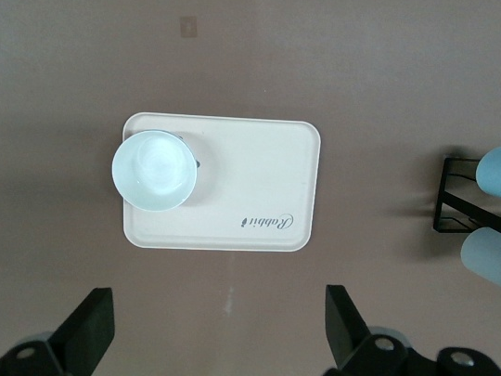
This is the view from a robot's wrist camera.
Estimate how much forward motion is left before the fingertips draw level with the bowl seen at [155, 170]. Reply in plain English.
Something like 0.392 m.
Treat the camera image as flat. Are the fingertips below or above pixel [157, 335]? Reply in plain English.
The fingertips appear above pixel [157, 335] in the camera image.
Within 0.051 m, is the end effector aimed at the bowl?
no
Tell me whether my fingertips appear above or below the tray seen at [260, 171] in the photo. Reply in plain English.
The fingertips appear below the tray seen at [260, 171] in the photo.
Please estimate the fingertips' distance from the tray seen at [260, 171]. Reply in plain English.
0.422 m in a straight line.
